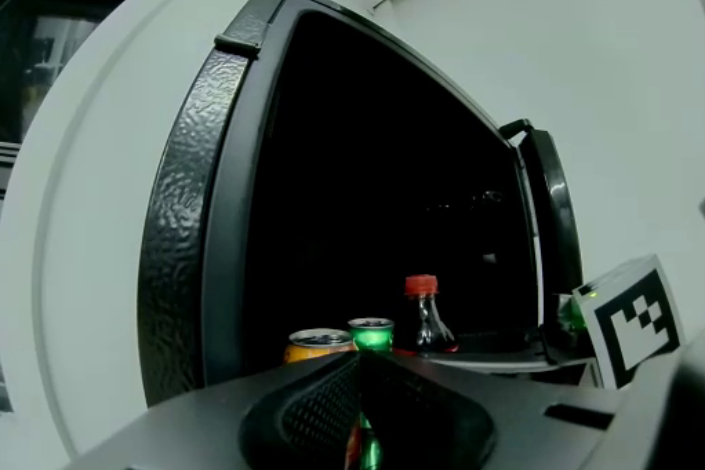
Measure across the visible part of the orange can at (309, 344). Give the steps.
Real size ~ 5.1 cm
Edges: (286, 349), (349, 336)
Size in the image = sqrt((349 - 286)**2 + (349 - 336)**2) = 64 px
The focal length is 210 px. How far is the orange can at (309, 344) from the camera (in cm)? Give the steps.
Depth = focal length * real size / size in the image = 210 * 5.1 / 64 = 16.7 cm
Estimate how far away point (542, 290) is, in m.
0.231
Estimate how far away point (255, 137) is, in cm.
6.9
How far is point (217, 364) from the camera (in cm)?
5.5
